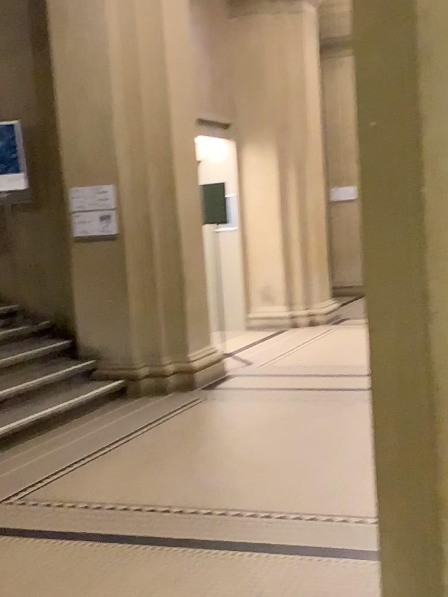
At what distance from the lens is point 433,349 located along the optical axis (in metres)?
2.04

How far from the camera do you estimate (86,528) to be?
4.57 meters

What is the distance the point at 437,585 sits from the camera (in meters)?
2.23

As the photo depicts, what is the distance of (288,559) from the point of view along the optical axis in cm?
402

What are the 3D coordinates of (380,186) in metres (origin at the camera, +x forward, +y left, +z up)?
(2.19, -0.37, 0.26)

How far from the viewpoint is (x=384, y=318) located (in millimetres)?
2187

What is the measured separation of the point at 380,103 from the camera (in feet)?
7.14

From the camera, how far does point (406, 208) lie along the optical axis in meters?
2.15

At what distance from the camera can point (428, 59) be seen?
6.36 feet

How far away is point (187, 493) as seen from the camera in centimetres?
496
